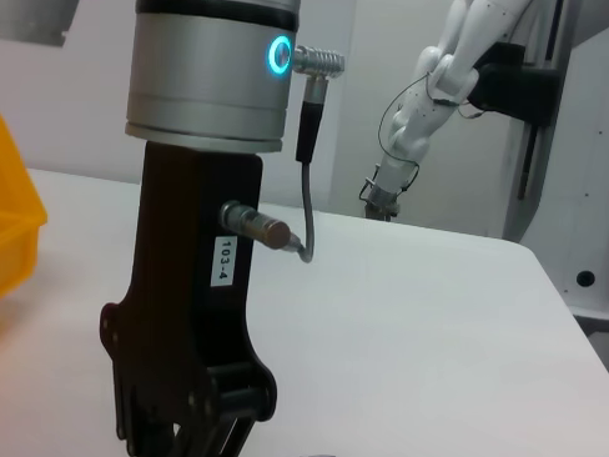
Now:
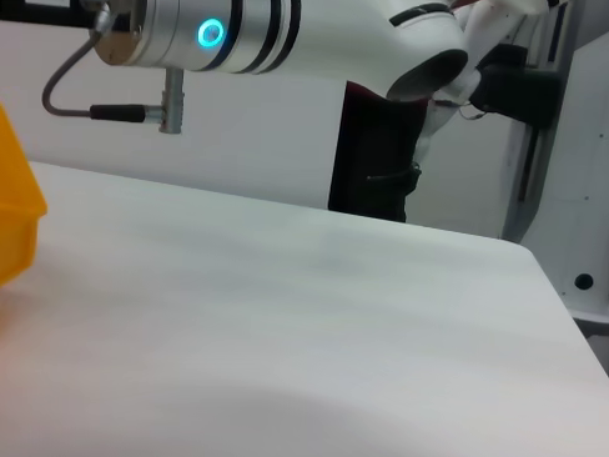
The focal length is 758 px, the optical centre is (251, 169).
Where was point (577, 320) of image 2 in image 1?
[578, 317]
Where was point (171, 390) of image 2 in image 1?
hidden
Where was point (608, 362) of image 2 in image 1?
out of view
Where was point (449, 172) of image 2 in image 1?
[449, 172]
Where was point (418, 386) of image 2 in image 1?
[421, 389]
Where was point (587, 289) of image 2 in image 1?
[588, 286]
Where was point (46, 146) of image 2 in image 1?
[46, 153]
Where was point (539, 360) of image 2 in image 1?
[542, 360]
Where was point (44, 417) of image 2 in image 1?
[48, 426]
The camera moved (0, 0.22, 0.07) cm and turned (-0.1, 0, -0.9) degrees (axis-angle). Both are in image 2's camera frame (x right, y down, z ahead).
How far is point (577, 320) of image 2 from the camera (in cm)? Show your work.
In image 1: (578, 317)
Lens distortion: small
With the camera's turn undone = (578, 317) rotated by (0.1, 0, 0.9) degrees = (576, 321)
Shift in x = 576 − 577 = -1 px, too small to triangulate
Depth ≈ 196.7 cm
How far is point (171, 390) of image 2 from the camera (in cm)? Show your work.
In image 1: hidden, so can't triangulate
Depth ≈ 39.7 cm
